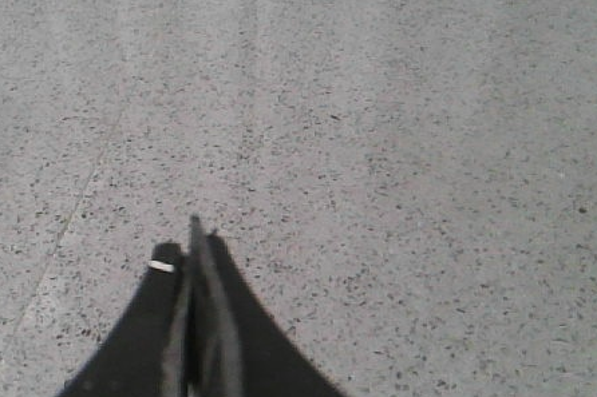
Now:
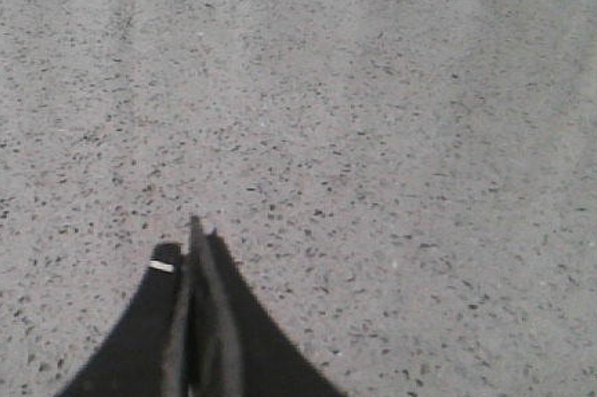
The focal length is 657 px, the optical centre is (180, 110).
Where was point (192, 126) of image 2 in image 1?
[322, 273]
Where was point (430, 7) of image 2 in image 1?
[560, 114]
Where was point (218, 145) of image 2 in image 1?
[347, 296]
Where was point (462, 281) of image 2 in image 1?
out of view
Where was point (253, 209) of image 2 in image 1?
[381, 375]
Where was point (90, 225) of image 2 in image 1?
hidden
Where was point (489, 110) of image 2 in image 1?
out of view
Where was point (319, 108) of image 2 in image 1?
[443, 253]
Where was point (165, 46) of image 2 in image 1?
[295, 171]
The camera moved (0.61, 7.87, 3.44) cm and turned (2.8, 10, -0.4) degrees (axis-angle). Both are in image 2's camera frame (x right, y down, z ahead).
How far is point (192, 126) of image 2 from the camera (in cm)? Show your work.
Match in image 1: (322, 273)
Lens distortion: small
With the camera's turn undone = (322, 273) rotated by (-2.8, -10, 0.4) degrees = (205, 304)
Disparity in y = 304 − 126 = 178 px
Pixels from centre = 304 − 110 = 194 px
Depth = (focal length × move down − pixels from centre × move ahead) / disparity = (657 × 7.87 − 194 × 3.44) / 178 = (5170.59 − 667.36) / 178 = 4503.23 / 178 = 25.3 cm
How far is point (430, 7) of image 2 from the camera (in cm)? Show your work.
Match in image 1: (560, 114)
Lens distortion: small
With the camera's turn undone = (560, 114) rotated by (-2.8, -10, 0.4) degrees = (420, 147)
Disparity in y = 147 − 7 = 140 px
Pixels from centre = 147 − 110 = 37 px
Depth = (focal length × move down − pixels from centre × move ahead) / disparity = (657 × 7.87 − 37 × 3.44) / 140 = (5170.59 − 127.28) / 140 = 5043.31 / 140 = 36.0 cm
